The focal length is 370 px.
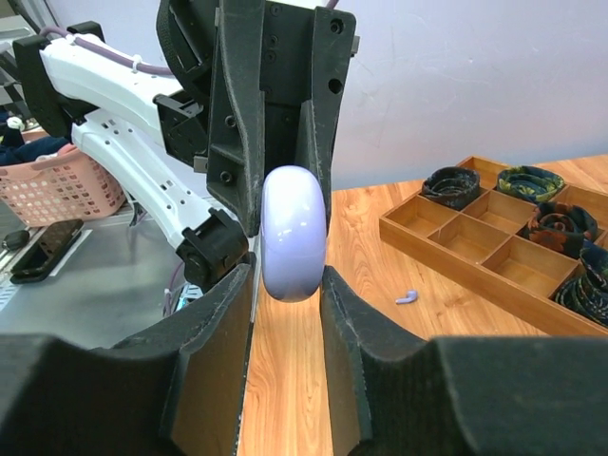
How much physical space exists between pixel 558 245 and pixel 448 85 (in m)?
0.352

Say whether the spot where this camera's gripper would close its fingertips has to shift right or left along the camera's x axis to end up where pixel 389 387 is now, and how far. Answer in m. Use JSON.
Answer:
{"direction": "right", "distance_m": 0.018}

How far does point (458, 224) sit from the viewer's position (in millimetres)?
582

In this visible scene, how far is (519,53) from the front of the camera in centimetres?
64.0

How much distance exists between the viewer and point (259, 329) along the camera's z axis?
52.5 cm

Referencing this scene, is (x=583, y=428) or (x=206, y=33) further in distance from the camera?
(x=206, y=33)

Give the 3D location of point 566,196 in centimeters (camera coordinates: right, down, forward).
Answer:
(42.7, -4.7, 58.8)

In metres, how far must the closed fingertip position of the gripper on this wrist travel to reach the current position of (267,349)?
0.379

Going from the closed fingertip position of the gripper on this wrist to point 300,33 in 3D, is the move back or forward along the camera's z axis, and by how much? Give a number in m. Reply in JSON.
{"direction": "forward", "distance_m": 0.042}

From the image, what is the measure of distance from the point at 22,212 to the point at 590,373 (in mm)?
1006

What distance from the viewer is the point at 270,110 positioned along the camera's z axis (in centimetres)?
20.2

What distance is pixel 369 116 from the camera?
0.715 meters

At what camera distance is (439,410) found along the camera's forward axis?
3.4cm

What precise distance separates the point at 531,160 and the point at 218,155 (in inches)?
30.57

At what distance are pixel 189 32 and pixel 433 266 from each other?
47.0 cm

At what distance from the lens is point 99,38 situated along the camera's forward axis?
425 mm

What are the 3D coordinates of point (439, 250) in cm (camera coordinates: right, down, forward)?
(19.7, 3.5, 52.6)

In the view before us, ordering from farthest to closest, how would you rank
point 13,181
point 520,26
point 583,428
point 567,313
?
point 13,181, point 520,26, point 567,313, point 583,428

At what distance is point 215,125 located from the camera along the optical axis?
19.5 centimetres

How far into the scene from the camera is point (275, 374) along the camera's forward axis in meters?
0.464

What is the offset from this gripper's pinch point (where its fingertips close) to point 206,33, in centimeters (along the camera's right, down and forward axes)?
(-4.6, -12.6, 5.4)

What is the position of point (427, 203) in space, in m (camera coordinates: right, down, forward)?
(0.211, -0.037, 0.619)

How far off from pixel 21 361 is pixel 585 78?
87.6cm

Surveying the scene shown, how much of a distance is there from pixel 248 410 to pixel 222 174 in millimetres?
339

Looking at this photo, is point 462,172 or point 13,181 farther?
point 13,181

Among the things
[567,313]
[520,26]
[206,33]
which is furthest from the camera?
[520,26]
